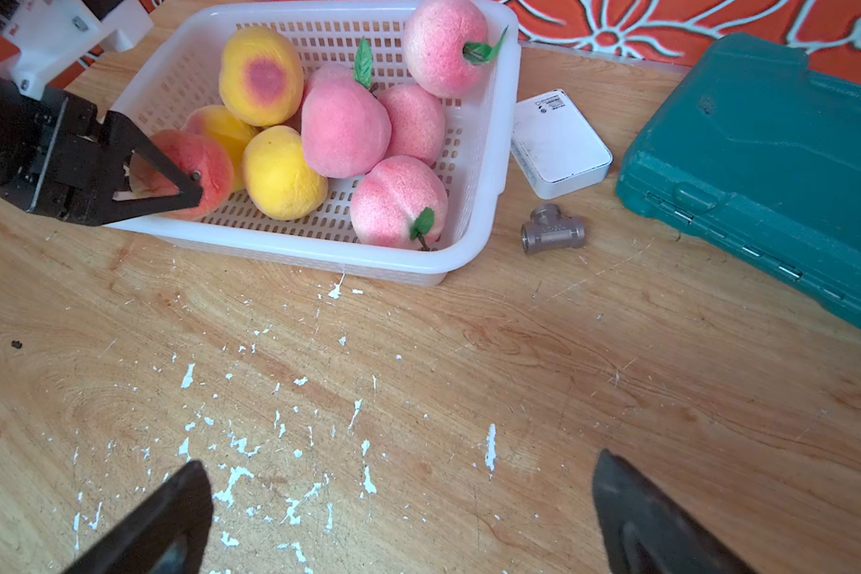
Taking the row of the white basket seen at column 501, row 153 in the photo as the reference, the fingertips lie below it.
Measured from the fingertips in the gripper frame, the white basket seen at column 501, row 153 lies 6.6cm right, 2.3cm up and 21.4cm forward.
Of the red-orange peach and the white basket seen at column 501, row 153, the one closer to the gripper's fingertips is the white basket.
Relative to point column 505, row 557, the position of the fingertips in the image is higher.
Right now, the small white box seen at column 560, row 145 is 34.6cm from the gripper tips.
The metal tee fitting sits 27.5cm from the gripper's fingertips.
